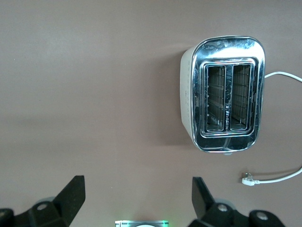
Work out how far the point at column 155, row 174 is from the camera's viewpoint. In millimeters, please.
Close to 626 mm.
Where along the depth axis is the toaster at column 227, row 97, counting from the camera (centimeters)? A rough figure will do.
I'd say 38 cm.
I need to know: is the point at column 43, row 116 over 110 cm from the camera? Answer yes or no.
no
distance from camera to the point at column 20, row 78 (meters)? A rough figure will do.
I'd estimate 0.55 m.
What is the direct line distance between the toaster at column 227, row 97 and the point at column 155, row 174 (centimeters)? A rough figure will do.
Estimated: 37 cm.
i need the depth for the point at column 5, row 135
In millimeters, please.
It's roughly 587 mm from the lens.
